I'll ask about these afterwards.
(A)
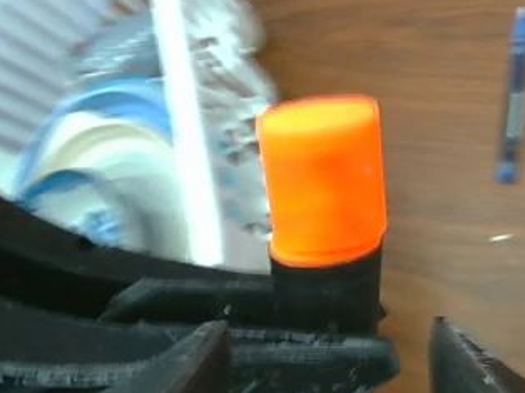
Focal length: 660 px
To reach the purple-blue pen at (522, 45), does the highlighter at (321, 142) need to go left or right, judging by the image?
right
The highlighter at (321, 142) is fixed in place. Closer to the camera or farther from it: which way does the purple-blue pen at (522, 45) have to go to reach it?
closer
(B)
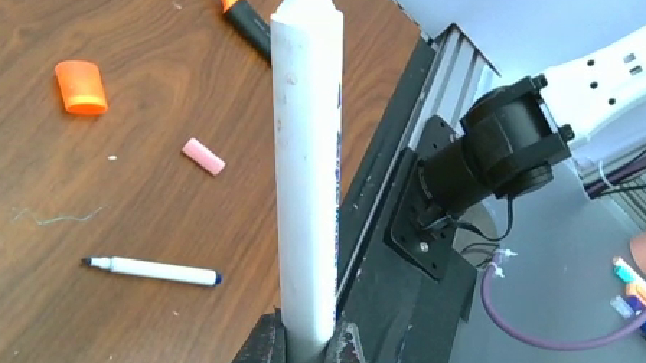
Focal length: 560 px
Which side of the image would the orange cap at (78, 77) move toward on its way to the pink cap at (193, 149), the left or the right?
right
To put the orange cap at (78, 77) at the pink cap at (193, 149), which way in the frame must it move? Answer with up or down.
down
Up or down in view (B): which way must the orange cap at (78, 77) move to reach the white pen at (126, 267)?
down
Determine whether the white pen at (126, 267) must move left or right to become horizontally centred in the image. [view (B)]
right
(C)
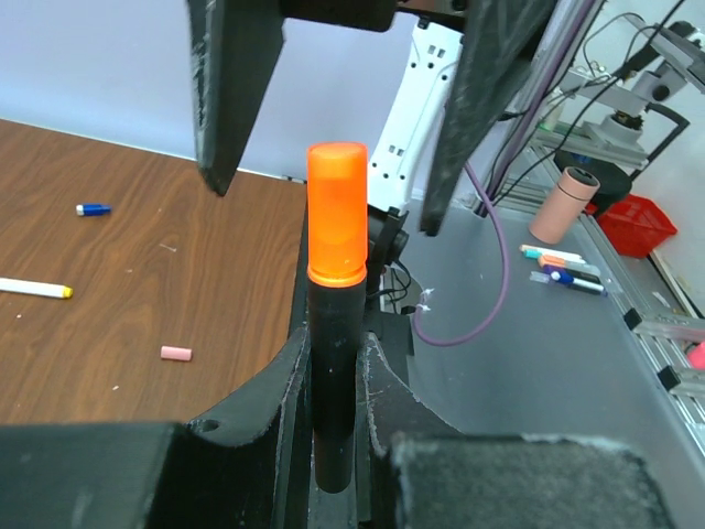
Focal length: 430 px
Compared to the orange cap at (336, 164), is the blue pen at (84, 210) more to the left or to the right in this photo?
left
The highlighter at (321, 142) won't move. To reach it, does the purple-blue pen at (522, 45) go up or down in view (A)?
down
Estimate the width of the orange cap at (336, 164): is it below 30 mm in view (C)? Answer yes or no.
yes
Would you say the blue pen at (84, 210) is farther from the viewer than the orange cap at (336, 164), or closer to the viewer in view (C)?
farther
